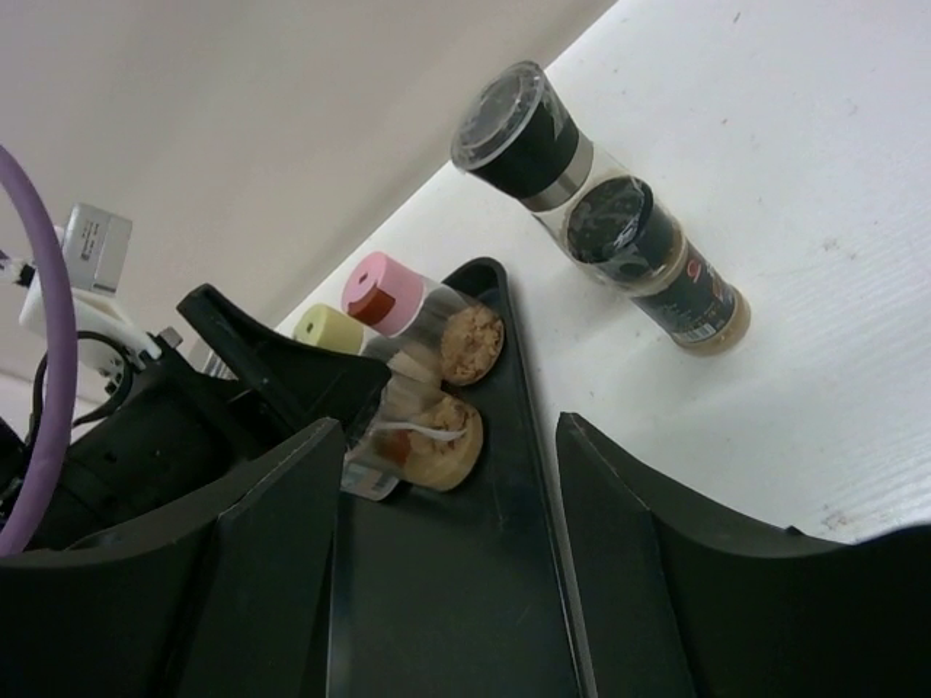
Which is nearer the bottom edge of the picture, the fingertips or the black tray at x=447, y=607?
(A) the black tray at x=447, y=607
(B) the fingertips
A
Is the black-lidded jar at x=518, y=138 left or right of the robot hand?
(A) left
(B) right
B
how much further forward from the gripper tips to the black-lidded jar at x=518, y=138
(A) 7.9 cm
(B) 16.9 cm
B
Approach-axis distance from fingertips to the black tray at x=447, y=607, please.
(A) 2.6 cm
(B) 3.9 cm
A
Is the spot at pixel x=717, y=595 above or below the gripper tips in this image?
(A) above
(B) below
B
